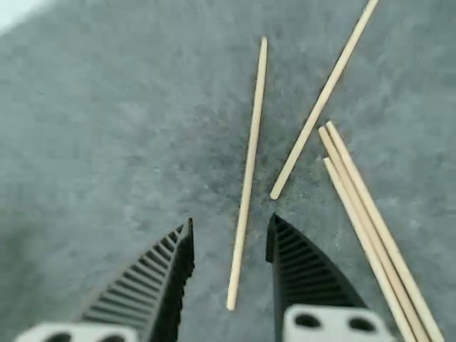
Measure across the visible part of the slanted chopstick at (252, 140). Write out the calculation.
Physical size ≈ 18.7 cm
Opposite edges: (230, 310), (266, 37)
Size in the image = √((266 - 230)² + (310 - 37)²) = 275 px
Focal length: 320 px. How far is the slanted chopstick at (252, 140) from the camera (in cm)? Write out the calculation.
Depth = focal length · physical size / size in the image = 320 · 18.7 / 275 = 21.8 cm
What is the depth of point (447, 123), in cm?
20.3
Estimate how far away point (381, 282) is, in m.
0.190
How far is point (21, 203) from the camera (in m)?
0.235
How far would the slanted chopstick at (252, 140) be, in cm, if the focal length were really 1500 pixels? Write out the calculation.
Depth = focal length · physical size / size in the image = 1500 · 18.7 / 275 = 102.0 cm
